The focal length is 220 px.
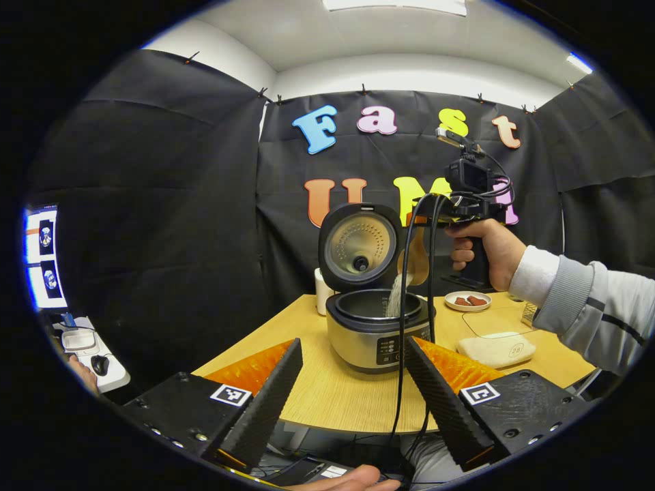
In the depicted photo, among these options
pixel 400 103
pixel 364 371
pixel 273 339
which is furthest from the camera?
pixel 400 103

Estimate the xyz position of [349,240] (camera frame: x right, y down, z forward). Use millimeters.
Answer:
(54, -14, 530)

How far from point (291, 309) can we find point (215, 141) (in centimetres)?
94.8

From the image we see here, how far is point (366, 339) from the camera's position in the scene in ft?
1.16

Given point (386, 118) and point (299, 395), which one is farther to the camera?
point (386, 118)

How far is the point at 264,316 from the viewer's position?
1112 millimetres

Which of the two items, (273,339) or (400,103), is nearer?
(273,339)

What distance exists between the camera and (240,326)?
3.222 ft

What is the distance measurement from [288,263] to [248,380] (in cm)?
105.1

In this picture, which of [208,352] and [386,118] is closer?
[208,352]

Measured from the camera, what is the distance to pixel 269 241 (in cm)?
112.4

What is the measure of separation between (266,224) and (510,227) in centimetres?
133.4

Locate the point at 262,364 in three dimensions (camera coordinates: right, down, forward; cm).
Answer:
(-4.2, 7.9, 10.7)

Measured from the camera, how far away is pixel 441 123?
3.109ft

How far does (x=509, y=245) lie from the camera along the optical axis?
18.6cm

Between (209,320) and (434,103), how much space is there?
180.8cm

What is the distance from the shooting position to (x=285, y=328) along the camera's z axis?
2.100 feet

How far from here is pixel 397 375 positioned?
14.06 inches

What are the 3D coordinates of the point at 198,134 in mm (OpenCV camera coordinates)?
(-627, -578, 753)

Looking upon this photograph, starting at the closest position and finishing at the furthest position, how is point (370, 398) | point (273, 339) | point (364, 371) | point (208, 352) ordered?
point (370, 398) → point (364, 371) → point (273, 339) → point (208, 352)

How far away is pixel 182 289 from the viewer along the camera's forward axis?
0.76 m

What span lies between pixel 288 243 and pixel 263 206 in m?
0.26

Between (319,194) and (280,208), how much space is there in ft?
0.73
